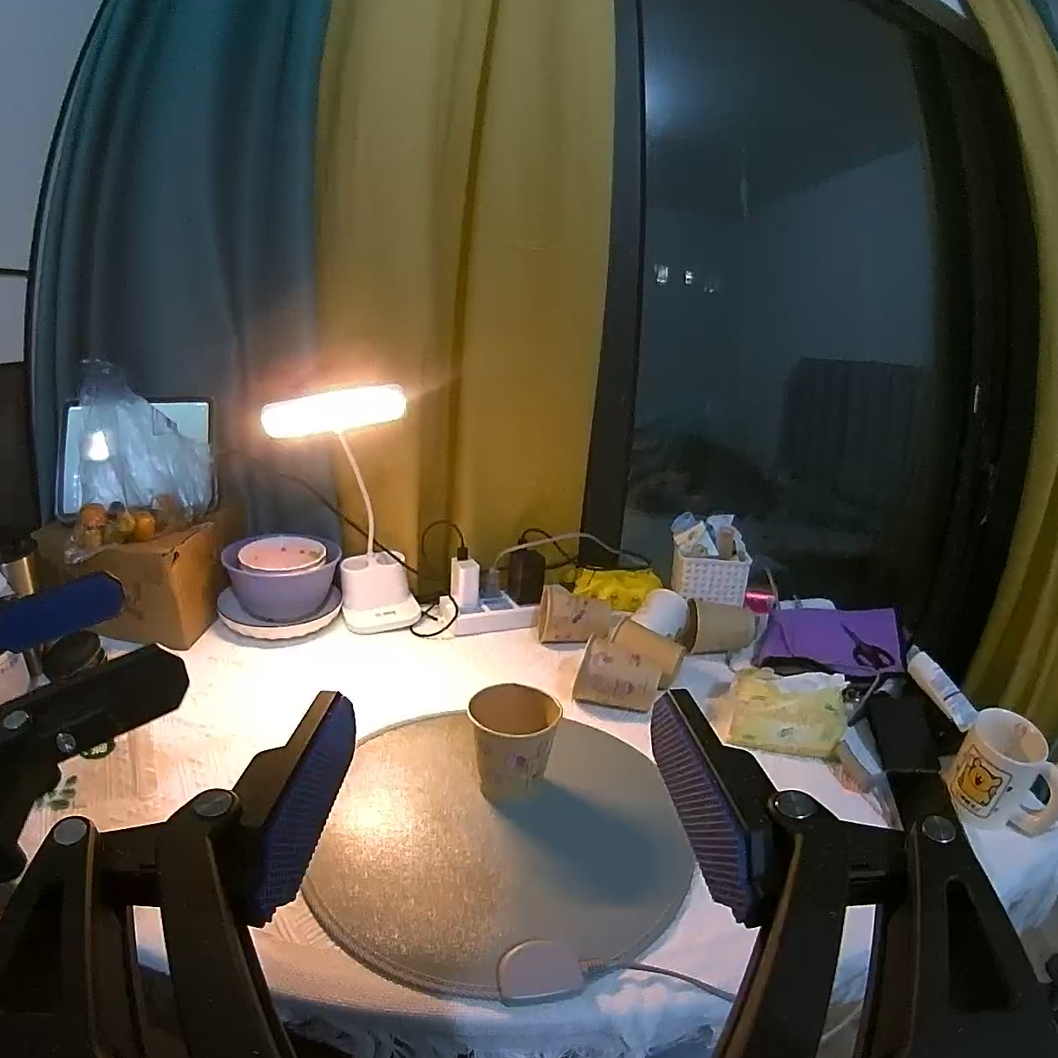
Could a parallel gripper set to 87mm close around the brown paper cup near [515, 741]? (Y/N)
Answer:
Y
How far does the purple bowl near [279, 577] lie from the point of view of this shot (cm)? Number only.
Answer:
61.3
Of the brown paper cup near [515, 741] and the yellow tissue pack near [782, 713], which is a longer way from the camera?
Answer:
yellow tissue pack
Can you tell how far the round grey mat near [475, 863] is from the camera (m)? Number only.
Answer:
0.340
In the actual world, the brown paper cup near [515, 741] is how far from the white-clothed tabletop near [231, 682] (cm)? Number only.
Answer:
34.8
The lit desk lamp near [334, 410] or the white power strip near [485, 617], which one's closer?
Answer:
lit desk lamp
